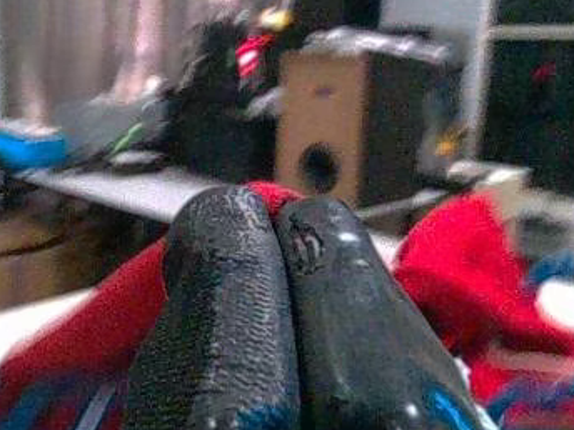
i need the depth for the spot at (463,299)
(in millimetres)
569 mm

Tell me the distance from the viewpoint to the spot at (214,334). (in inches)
2.5 in

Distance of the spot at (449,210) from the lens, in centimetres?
63.2 cm

